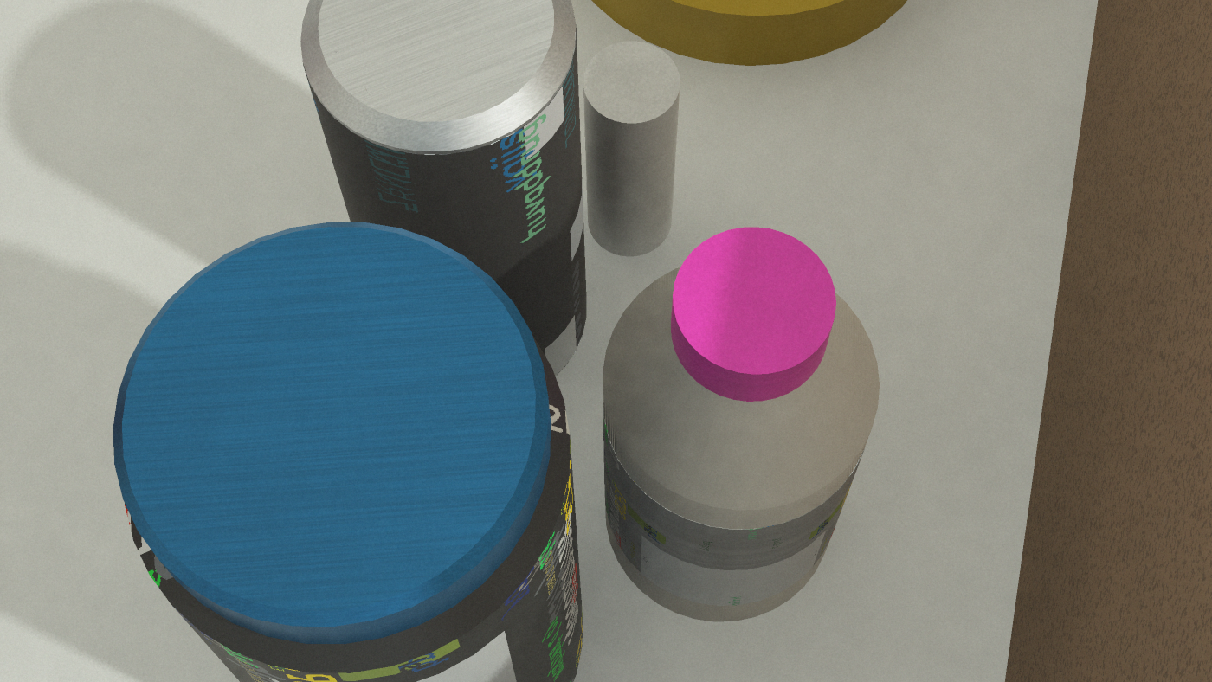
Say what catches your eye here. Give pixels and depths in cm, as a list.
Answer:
- cylinder (630, 145): 40.2 cm
- jar (354, 466): 27.4 cm

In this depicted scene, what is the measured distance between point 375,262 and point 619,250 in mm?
169

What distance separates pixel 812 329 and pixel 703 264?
24mm

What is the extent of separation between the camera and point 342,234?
292 mm

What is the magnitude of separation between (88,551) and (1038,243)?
25.7 centimetres

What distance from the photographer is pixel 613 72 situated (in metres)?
0.399

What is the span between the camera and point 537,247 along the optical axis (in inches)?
14.48

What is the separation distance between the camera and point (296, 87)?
477 mm

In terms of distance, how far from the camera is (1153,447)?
30.6 cm

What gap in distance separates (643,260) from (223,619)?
19.9cm

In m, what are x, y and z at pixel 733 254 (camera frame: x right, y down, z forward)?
(0.024, -0.016, 0.317)

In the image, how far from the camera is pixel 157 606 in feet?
1.367

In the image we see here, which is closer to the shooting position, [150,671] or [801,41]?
[150,671]

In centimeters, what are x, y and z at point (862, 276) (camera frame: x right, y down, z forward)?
(6.8, -1.7, 45.2)

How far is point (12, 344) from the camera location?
0.445 metres

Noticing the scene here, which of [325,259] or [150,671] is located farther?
[150,671]

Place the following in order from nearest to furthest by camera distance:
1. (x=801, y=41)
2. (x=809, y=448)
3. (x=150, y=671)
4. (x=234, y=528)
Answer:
1. (x=234, y=528)
2. (x=809, y=448)
3. (x=150, y=671)
4. (x=801, y=41)

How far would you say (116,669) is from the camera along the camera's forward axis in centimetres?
41.0
